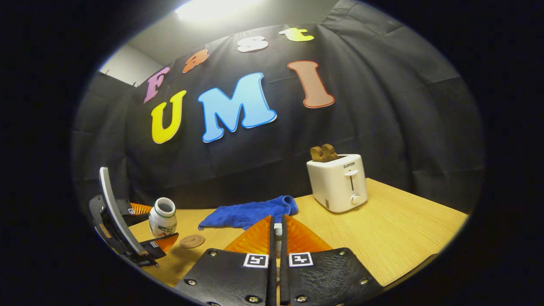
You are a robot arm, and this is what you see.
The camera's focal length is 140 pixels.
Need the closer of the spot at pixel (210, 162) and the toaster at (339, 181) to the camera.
toaster at (339, 181)
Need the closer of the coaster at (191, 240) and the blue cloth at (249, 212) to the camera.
coaster
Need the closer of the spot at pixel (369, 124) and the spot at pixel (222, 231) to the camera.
spot at pixel (222, 231)
